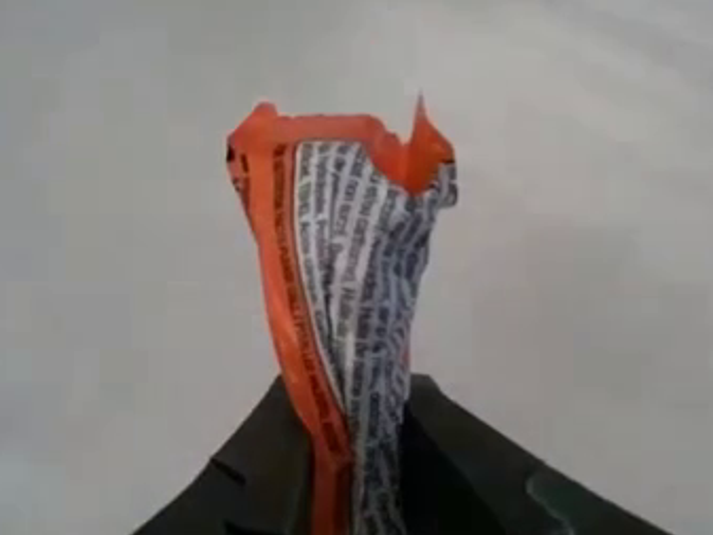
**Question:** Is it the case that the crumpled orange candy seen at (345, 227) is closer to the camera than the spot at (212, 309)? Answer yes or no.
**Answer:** yes

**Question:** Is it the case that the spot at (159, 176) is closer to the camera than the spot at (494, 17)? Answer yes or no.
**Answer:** no

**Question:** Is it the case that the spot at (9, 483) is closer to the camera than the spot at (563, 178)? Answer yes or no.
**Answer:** no

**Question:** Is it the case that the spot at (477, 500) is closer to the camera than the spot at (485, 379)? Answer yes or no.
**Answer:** yes

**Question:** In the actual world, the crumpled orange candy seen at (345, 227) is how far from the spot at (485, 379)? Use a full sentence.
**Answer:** The distance from the crumpled orange candy seen at (345, 227) to the spot at (485, 379) is 224 mm.

